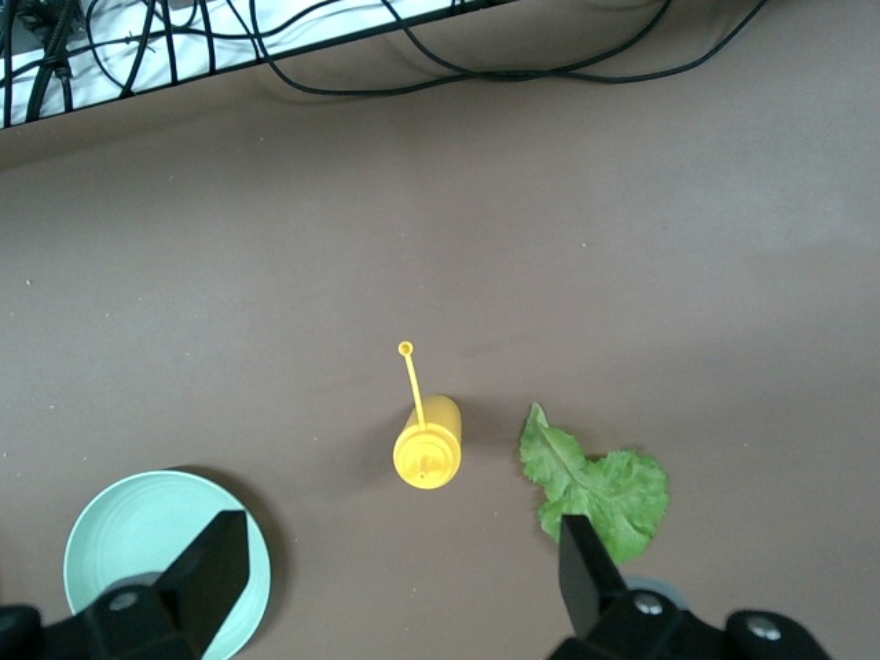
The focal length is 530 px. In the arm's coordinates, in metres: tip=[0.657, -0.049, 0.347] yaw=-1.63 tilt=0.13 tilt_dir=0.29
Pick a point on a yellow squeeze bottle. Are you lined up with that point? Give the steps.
Yellow squeeze bottle: pixel (429, 440)
Where the gripper would land: (442, 410)
Error right in the image ≈ -0.006 m
Error up in the image ≈ -0.011 m
Image right, in the arm's axes = (cos(yaw), sin(yaw)) = (cos(-1.63), sin(-1.63)) = (-0.059, -0.998)
Image up, in the arm's axes = (-sin(yaw), cos(yaw)) = (0.998, -0.059)
Move = error right × image right + error up × image up = -0.006 × (-0.059, -0.998) + (-0.011) × (0.998, -0.059) = (-0.011, 0.007) m
New position = tip + move = (0.657, -0.049) + (-0.011, 0.007) = (0.646, -0.042) m
Distance to move = √((-0.011)² + 0.007²) = 0.013 m
Lined up (within 0.02 m)? 0.013 < 0.02, so yes
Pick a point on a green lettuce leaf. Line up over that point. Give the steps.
Green lettuce leaf: pixel (619, 488)
Where the gripper would land: (442, 410)
Error right in the image ≈ 0.160 m
Error up in the image ≈ -0.086 m
Image right, in the arm's axes = (cos(yaw), sin(yaw)) = (cos(-1.63), sin(-1.63)) = (-0.059, -0.998)
Image up, in the arm's axes = (-sin(yaw), cos(yaw)) = (0.998, -0.059)
Move = error right × image right + error up × image up = 0.160 × (-0.059, -0.998) + (-0.086) × (0.998, -0.059) = (-0.095, -0.155) m
New position = tip + move = (0.657, -0.049) + (-0.095, -0.155) = (0.562, -0.204) m
Distance to move = √((-0.095)² + (-0.155)²) = 0.182 m
Lined up before moving (within 0.02 m)? 0.182 ≥ 0.02, so no
